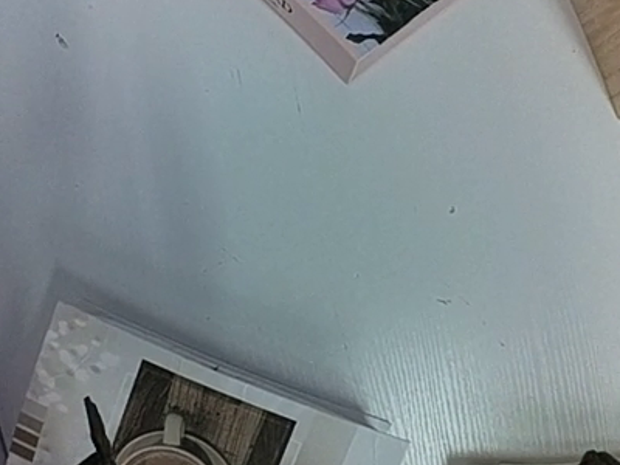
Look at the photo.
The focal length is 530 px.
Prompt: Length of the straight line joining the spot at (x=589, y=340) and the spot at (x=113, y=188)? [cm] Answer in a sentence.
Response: The straight-line distance between the spot at (x=589, y=340) and the spot at (x=113, y=188) is 35.3 cm.

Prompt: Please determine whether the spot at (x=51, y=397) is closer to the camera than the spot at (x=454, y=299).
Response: Yes

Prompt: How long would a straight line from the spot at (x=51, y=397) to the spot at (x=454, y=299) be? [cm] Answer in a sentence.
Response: The 3D distance between the spot at (x=51, y=397) and the spot at (x=454, y=299) comes to 26.3 cm.

